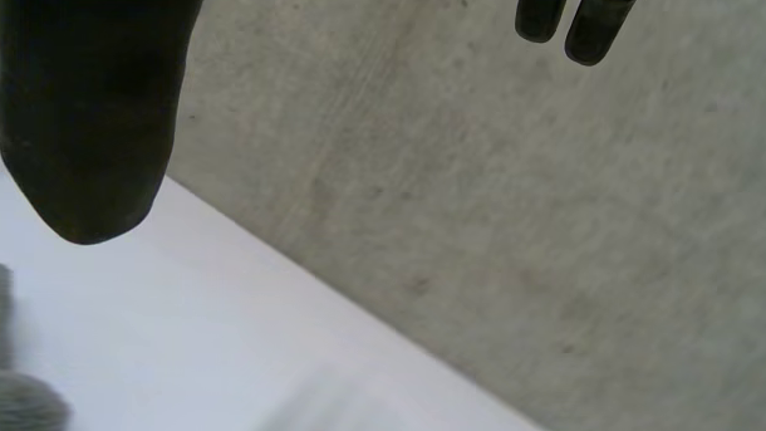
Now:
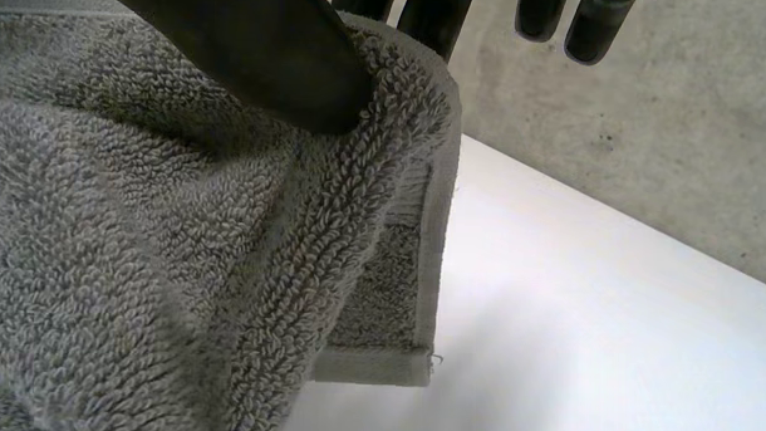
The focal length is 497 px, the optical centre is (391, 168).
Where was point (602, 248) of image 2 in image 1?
[404, 402]
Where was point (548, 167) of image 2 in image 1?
[366, 302]
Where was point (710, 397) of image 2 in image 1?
out of view
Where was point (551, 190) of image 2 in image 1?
[366, 330]
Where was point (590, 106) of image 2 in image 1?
[408, 250]
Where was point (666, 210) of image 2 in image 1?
[464, 353]
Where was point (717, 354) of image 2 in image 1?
out of view
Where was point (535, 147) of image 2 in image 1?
[356, 281]
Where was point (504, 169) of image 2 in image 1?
[323, 305]
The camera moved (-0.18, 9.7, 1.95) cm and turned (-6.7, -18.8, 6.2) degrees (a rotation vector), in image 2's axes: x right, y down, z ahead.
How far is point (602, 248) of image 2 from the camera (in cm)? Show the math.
Same point in image 1: (404, 402)
Lens distortion: small
Without the rotation = (404, 402) rotated by (6.7, 18.8, -6.2) degrees = (593, 336)
Disparity in y = 336 − 248 = 88 px
Pixels from centre = 336 − 168 = 168 px
Depth = (focal length × move down − pixels from centre × move ahead) / disparity = (497 × 9.7 − 168 × 1.95) / 88 = (4820.9 − 327.6) / 88 = 4493.3 / 88 = 51.1 cm
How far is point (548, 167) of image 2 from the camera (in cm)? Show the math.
Same point in image 1: (366, 302)
Lens distortion: small
Without the rotation = (366, 302) rotated by (6.7, 18.8, -6.2) degrees = (543, 238)
Disparity in y = 238 − 167 = 71 px
Pixels from centre = 238 − 168 = 70 px
Depth = (focal length × move down − pixels from centre × move ahead) / disparity = (497 × 9.7 − 70 × 1.95) / 71 = (4820.9 − 136.5) / 71 = 4684.4 / 71 = 66.0 cm
